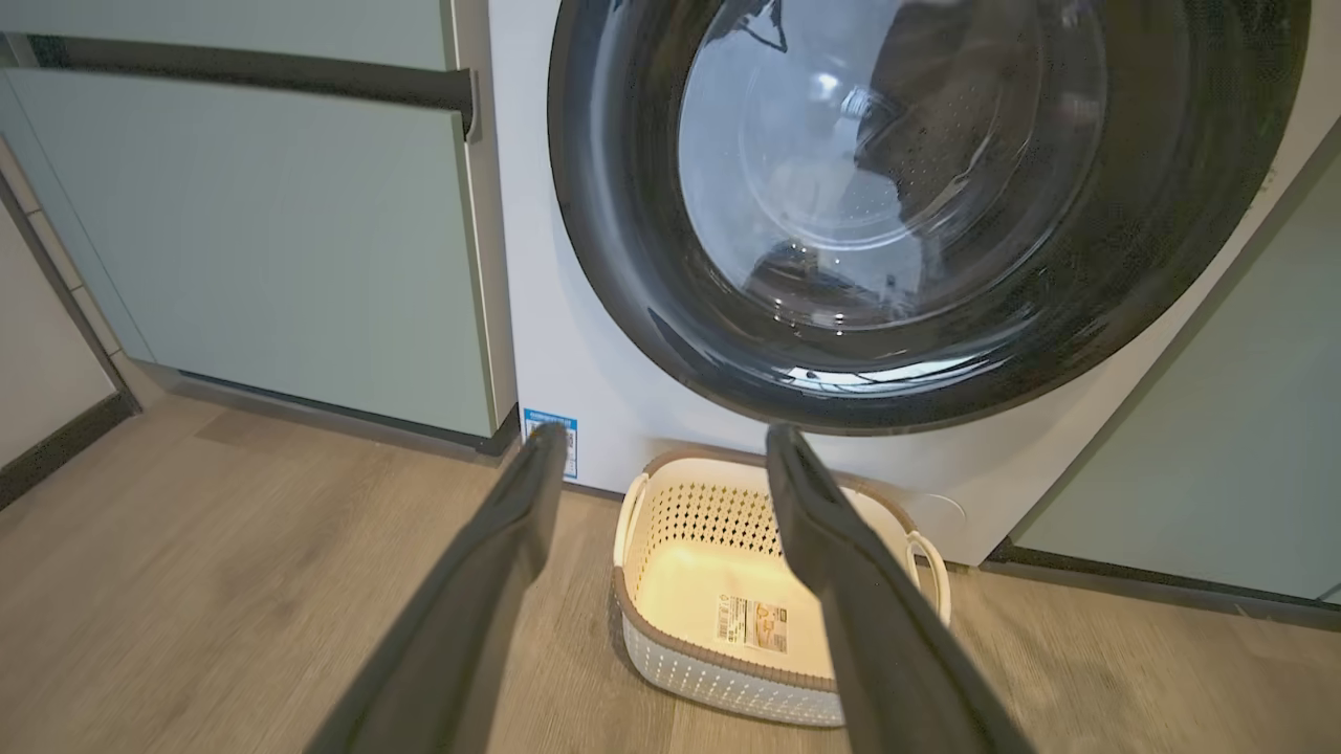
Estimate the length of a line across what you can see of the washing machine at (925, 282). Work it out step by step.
True size ≈ 59.5 cm
Endpoints: (509, 282), (1214, 282)
Size in pixels = 1214 − 509 = 705 px
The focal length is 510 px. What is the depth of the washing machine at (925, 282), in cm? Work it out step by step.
Depth = focal length × true size / size in pixels = 510 × 59.5 / 705 = 43.0 cm
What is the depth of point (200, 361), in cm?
66.9
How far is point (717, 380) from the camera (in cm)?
48.5
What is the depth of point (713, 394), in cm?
49.1
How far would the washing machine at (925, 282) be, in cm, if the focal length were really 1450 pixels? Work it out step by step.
Depth = focal length × true size / size in pixels = 1450 × 59.5 / 705 = 122.4 cm
